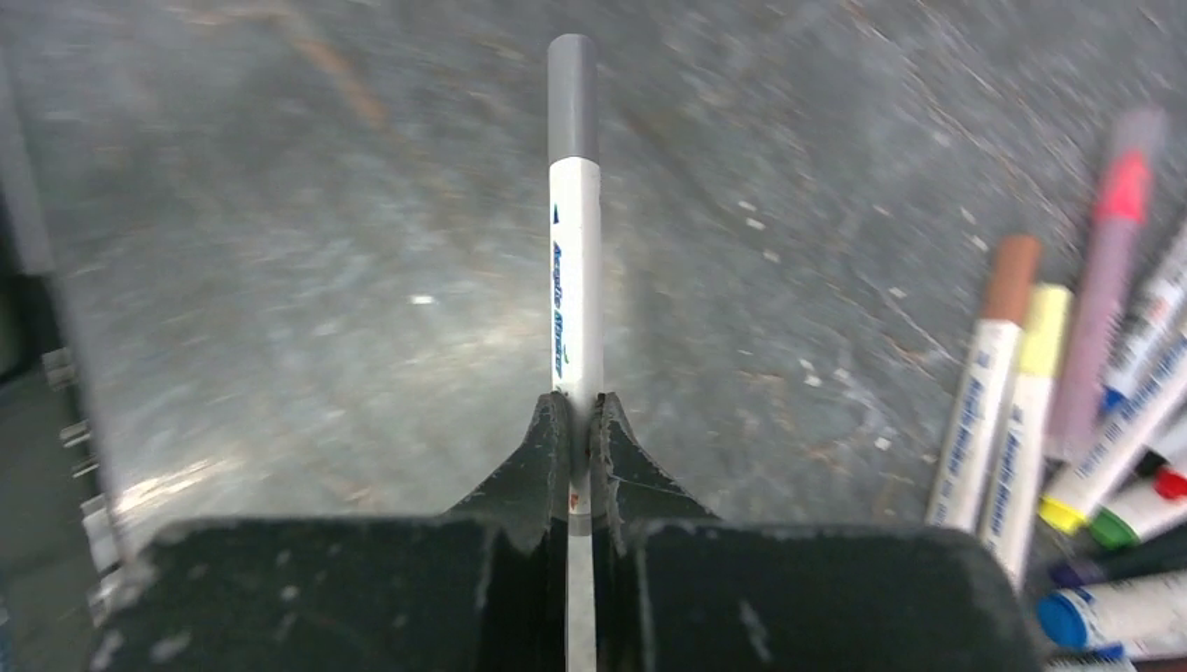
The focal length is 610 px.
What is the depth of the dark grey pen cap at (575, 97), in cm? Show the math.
Real span ≈ 1.2 cm
Edge pixels: (548, 99), (595, 97)
Apparent span = √((595 - 548)² + (99 - 97)²) = 47 px
Distance from the camera = focal length × real span / apparent span = 610 × 1.2 / 47 = 15.6 cm
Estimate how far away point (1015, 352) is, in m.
0.20
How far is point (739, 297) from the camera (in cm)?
22.2
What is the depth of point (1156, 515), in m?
0.18
